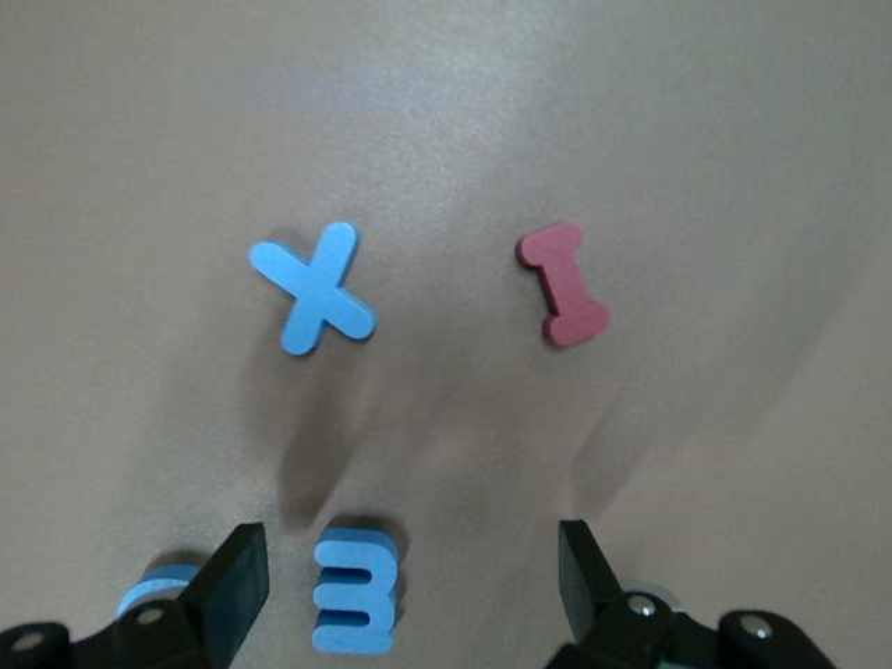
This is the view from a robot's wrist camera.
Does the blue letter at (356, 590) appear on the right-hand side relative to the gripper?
No.
